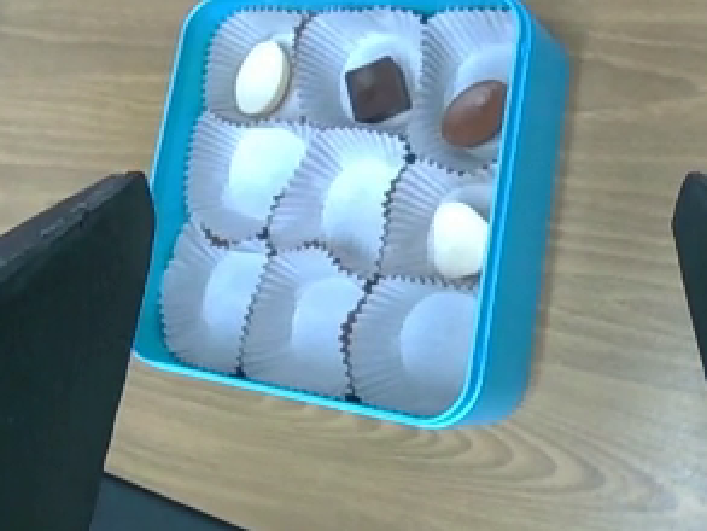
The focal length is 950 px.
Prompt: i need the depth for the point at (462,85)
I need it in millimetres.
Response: 445

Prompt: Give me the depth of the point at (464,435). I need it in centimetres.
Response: 43.2

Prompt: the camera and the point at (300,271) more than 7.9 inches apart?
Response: yes

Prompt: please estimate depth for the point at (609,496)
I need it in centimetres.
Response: 39.7

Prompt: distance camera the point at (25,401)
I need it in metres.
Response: 0.110

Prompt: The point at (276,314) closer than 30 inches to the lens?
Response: yes

